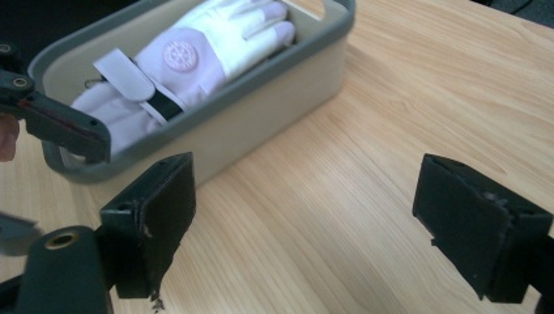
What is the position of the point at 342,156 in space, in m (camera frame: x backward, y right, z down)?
(-0.257, 0.060, 0.000)

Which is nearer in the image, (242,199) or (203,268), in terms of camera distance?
(203,268)

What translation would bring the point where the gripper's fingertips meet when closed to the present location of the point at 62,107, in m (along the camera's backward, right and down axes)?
(-0.018, -0.108, -0.029)

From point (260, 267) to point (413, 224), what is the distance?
120 mm

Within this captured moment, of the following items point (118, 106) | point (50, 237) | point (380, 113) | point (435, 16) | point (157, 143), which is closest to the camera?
point (50, 237)

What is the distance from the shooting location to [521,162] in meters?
0.227

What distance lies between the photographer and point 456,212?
0.252 feet

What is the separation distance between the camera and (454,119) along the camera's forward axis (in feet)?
0.851

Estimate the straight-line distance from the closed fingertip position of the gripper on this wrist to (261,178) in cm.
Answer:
14.8

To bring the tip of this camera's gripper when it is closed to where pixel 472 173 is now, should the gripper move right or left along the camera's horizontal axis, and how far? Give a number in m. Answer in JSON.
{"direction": "right", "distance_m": 0.045}

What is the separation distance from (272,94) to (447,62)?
0.203 m

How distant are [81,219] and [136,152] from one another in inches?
5.29

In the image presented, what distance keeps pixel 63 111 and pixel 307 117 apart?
20.6 cm

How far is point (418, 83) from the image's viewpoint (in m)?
0.290

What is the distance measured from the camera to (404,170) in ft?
0.786

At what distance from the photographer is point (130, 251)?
0.063m

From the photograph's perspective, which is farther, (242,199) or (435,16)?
(435,16)

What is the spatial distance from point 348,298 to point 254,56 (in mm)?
215

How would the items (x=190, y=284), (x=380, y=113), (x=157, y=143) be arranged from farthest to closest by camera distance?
(x=380, y=113) > (x=190, y=284) > (x=157, y=143)

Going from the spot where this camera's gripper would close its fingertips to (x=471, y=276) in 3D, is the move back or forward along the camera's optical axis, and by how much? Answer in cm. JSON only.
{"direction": "back", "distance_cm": 4.0}

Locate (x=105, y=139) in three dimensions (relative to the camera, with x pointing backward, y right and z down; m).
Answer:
(-0.135, -0.082, -0.008)

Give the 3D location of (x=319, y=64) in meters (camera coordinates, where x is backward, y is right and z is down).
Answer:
(-0.243, 0.037, -0.079)

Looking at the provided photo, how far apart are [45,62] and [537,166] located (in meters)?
0.446

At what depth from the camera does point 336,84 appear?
28.2 cm

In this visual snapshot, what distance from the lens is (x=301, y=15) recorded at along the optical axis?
306 mm

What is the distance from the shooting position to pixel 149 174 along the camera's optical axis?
7.7 centimetres

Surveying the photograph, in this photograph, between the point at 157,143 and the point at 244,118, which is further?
the point at 244,118
